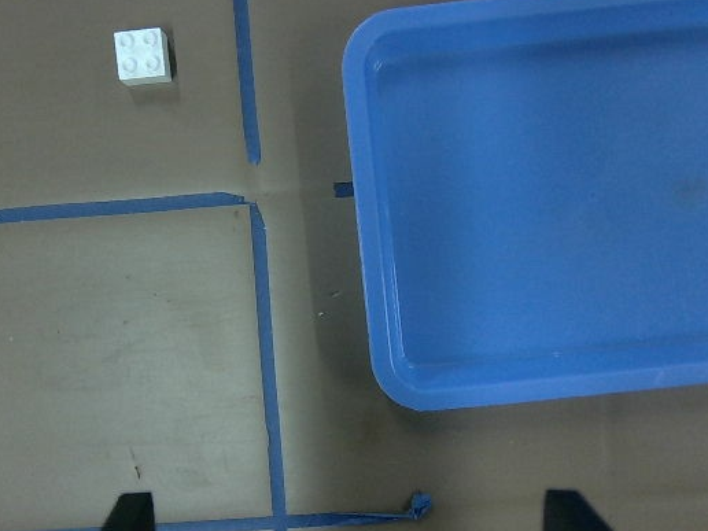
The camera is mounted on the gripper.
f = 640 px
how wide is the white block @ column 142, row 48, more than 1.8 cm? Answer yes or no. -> Yes.
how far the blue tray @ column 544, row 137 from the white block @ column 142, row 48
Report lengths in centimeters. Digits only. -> 28.3
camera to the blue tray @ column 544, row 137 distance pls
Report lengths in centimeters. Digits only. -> 44.4
